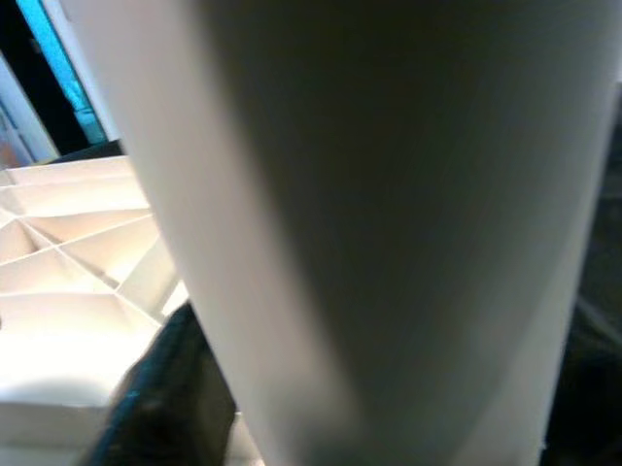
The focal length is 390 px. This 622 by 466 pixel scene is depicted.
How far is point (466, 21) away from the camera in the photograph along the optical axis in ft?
0.14

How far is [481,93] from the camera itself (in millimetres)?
46

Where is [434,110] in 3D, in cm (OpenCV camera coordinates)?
(1.4, -1.4, 4.5)

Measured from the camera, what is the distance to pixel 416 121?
0.147ft

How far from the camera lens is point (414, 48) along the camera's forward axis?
0.04m

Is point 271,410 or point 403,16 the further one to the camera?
point 271,410

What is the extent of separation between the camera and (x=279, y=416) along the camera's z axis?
2.44 inches

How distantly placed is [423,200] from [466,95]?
13 millimetres

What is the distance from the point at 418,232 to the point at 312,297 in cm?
1.7

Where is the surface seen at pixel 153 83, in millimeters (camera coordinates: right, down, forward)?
(-20, -18, 48)

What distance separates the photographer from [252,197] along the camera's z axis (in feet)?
0.16

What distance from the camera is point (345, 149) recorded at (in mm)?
45

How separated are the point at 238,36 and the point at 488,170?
0.111 ft

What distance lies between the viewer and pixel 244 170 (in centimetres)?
4.9

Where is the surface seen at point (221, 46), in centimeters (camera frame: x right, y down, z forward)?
(-1.0, -2.0, 4.2)

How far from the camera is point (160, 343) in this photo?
6.7 centimetres

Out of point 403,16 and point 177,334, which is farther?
point 177,334

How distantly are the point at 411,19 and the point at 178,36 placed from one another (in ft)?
0.08

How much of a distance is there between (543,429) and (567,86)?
52 mm

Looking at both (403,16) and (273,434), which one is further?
(273,434)
